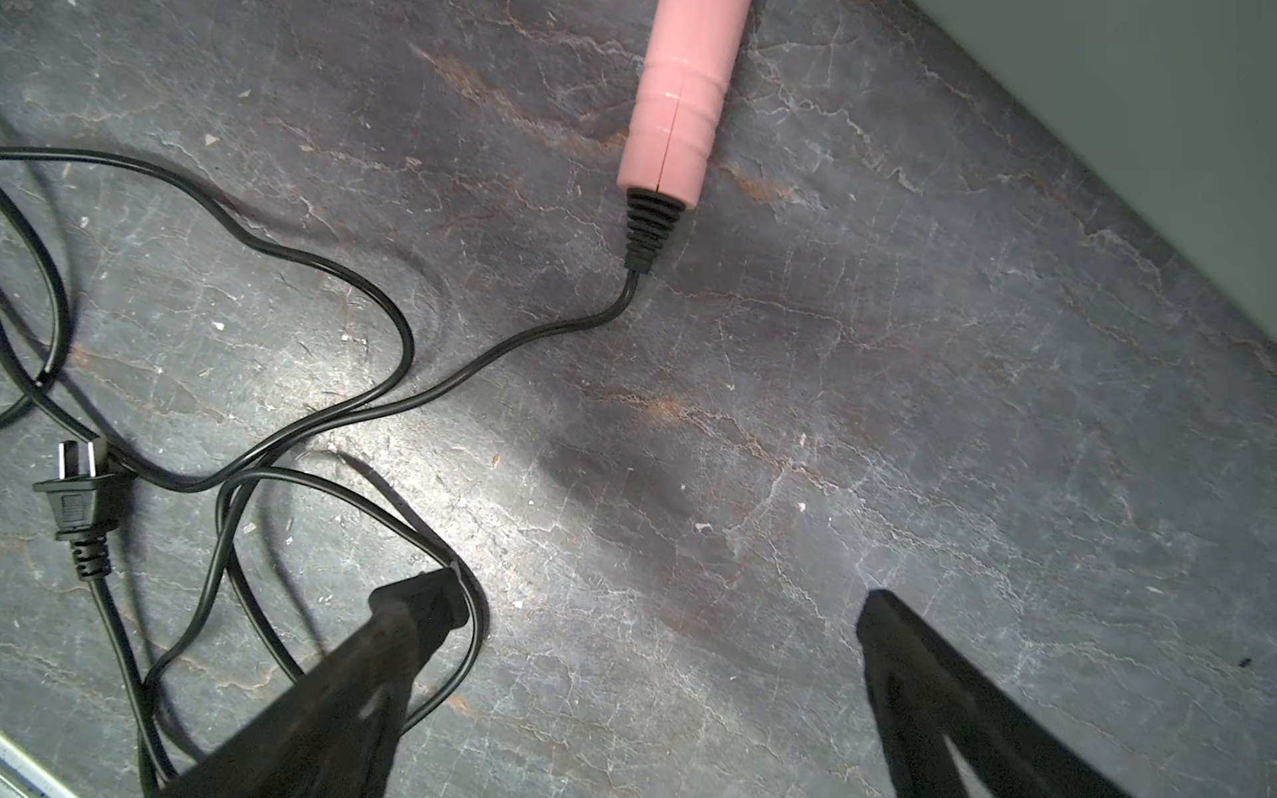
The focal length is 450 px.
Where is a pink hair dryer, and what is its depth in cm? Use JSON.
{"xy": [698, 28], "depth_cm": 16.0}
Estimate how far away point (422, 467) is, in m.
0.208
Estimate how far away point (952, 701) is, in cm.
6.7
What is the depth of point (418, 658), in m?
0.093
